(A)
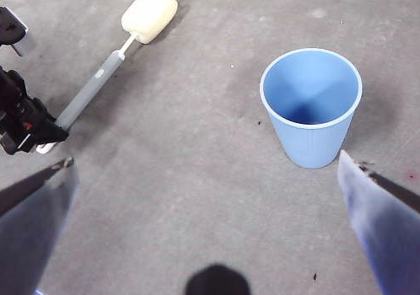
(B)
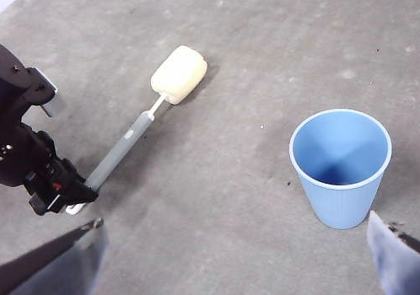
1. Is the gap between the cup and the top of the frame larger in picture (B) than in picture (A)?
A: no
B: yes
B
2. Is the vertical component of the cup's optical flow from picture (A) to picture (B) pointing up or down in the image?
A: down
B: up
A
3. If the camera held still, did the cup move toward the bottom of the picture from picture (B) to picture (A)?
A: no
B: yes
A
